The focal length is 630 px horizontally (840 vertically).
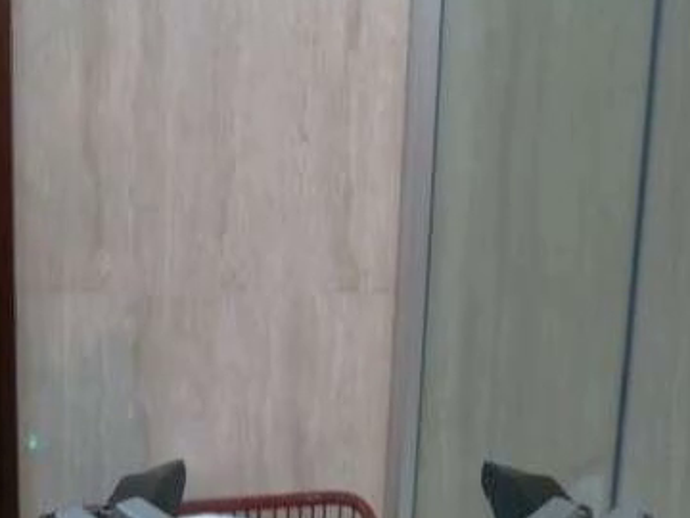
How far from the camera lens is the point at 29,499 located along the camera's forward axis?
0.729 meters

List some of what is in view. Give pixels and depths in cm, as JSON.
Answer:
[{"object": "hamper", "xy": [307, 517], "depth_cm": 81.3}]

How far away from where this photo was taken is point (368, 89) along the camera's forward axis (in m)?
0.828

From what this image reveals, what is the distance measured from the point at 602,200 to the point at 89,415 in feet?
1.949

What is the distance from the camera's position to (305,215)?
0.813 metres

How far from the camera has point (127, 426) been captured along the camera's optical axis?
2.488 ft

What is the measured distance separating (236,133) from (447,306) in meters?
0.312

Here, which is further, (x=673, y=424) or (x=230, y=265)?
(x=230, y=265)

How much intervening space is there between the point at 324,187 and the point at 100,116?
0.284 metres

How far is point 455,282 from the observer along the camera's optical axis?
79.4 cm

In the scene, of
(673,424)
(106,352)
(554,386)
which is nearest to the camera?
(673,424)

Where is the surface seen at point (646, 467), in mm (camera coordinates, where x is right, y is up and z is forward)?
(246, -127, 522)

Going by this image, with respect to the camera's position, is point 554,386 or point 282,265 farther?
point 282,265

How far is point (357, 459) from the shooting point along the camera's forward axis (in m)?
0.865

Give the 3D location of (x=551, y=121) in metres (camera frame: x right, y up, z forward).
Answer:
(0.202, 0.100, 0.630)

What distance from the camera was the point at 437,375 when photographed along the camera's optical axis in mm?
829

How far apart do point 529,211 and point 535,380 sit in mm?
129

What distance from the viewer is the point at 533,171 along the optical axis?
2.133 feet
